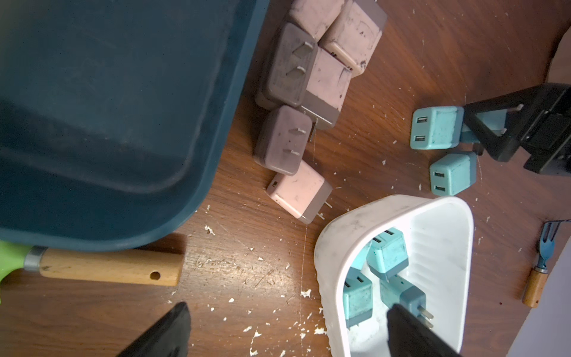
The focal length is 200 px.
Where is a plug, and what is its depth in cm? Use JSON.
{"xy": [387, 257], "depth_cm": 22.1}
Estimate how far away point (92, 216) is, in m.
0.11
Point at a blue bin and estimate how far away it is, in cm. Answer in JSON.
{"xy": [122, 77], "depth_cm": 13.4}
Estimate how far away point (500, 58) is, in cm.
26.1
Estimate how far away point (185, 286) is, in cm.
17.9
